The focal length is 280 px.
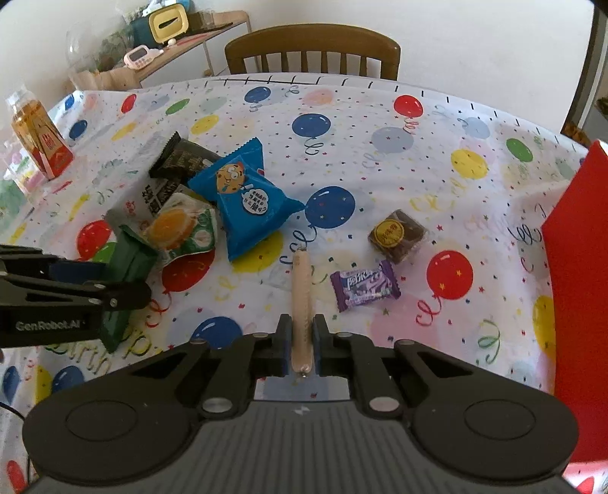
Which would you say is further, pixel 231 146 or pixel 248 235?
pixel 231 146

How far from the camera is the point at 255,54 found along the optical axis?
0.60 metres

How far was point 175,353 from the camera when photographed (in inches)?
3.06

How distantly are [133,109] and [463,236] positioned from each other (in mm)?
554

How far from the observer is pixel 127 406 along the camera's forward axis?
0.159 ft

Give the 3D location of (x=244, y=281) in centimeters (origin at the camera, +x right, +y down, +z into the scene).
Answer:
(-3.9, 1.9, 19.5)

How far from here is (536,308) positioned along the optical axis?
0.505 feet

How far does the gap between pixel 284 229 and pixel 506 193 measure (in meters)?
0.21

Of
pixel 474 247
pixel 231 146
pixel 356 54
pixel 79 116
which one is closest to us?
pixel 474 247

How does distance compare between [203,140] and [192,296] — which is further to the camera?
[203,140]

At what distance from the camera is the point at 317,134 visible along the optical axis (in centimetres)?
28.5

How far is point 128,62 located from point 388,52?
0.62 meters

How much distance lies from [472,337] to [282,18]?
111.2 cm

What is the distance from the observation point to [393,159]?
0.825ft

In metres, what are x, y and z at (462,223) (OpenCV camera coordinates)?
(0.130, -0.025, 0.203)

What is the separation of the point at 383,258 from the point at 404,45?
3.120 feet

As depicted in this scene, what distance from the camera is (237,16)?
0.76 metres

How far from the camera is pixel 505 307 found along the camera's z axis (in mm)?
159

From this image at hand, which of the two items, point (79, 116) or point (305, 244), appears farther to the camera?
point (79, 116)

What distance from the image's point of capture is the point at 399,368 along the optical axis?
79 millimetres

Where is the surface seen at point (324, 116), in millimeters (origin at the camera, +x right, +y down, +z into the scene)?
(27, -162, 305)

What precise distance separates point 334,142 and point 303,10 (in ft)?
2.85

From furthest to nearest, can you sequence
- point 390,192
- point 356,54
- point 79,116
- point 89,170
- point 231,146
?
point 356,54, point 79,116, point 89,170, point 231,146, point 390,192
